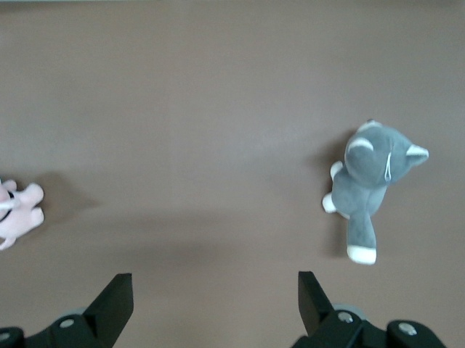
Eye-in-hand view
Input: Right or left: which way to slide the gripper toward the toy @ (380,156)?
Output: right
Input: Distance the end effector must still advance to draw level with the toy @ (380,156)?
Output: ~32.6 cm
